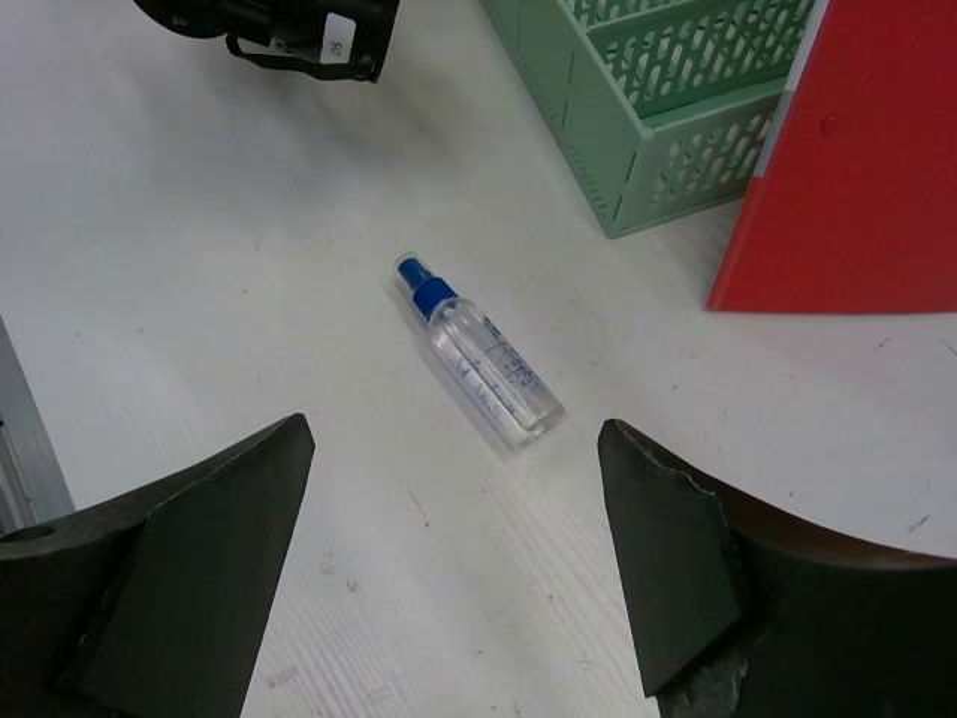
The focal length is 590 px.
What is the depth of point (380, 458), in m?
0.322
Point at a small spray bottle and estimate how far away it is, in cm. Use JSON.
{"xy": [510, 395], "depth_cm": 31.9}
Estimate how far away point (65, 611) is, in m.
0.062
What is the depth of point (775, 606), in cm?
6.5
